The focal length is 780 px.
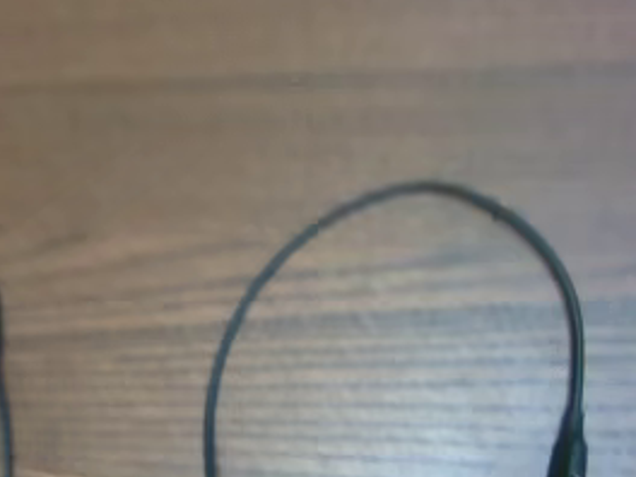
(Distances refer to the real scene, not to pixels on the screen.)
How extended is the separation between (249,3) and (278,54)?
0.039 meters

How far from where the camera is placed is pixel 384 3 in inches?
16.12

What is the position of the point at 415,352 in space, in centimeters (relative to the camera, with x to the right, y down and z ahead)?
(3.8, 4.7, 33.4)

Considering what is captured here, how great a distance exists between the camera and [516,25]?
39.3 cm

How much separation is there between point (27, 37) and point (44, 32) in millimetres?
11

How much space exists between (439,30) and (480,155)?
72mm

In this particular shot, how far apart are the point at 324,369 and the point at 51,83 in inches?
8.79

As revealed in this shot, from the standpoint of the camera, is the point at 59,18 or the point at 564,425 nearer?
the point at 564,425

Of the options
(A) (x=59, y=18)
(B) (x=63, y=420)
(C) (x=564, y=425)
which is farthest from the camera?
(A) (x=59, y=18)

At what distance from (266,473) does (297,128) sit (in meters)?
0.163

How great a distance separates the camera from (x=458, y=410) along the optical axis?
12.71 inches

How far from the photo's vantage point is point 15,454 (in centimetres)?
33.5

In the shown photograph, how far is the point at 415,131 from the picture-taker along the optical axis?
0.377m

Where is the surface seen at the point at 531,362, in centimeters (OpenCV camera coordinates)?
(8.1, 4.9, 32.8)

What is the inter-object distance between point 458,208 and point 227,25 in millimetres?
159

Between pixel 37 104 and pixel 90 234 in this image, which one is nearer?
pixel 90 234

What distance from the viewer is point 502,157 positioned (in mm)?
365

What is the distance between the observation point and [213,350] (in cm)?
34.5

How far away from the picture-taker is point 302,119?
1.271 ft

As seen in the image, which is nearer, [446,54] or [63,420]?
[63,420]

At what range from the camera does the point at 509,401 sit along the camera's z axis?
1.059 feet

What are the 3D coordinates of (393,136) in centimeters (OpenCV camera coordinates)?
(3.3, -4.7, 37.7)

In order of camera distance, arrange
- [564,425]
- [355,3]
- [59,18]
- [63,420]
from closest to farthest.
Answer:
1. [564,425]
2. [63,420]
3. [355,3]
4. [59,18]
